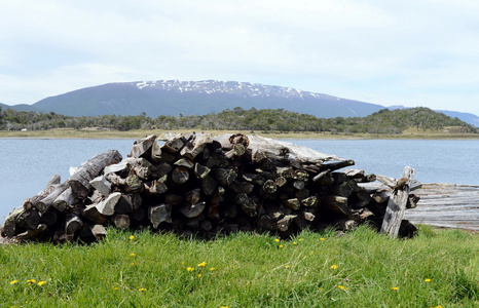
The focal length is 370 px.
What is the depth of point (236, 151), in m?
6.219
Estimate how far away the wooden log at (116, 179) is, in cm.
574.8
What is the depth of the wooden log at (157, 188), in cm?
559.8
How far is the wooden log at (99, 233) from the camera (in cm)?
550.4
